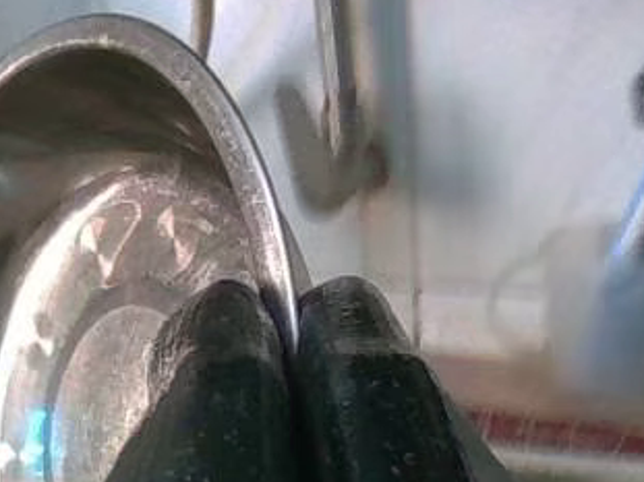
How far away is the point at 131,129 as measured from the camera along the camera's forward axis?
167 millimetres

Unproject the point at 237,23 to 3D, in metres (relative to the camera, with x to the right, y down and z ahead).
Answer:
(-0.051, -0.126, 0.485)

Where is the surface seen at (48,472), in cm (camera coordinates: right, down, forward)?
(-6.4, 5.4, 18.5)

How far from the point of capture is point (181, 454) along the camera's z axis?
6.5 cm

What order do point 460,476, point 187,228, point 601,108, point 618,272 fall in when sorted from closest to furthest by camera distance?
point 460,476 → point 187,228 → point 618,272 → point 601,108

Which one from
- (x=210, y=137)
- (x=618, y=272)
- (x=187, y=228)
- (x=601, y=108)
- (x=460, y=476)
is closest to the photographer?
(x=460, y=476)

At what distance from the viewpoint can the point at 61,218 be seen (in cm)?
19.1

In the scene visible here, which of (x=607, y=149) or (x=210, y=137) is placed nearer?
(x=210, y=137)

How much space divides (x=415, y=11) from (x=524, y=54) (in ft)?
0.20

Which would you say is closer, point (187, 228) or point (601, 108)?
point (187, 228)

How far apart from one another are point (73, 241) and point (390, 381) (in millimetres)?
133

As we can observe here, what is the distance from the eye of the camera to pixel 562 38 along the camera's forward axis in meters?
0.43

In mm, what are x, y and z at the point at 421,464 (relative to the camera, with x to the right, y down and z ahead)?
(8, 17, 66)

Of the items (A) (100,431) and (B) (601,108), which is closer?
(A) (100,431)

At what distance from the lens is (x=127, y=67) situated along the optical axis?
14.3cm

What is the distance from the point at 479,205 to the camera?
464mm

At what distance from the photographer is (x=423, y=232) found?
0.48 m

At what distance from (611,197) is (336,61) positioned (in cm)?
15.4

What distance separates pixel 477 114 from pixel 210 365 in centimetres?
39.3

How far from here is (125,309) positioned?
0.18m

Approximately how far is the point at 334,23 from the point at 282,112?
0.186 feet

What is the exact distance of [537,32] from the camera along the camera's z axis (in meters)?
0.43

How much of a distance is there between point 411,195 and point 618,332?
13.8 cm
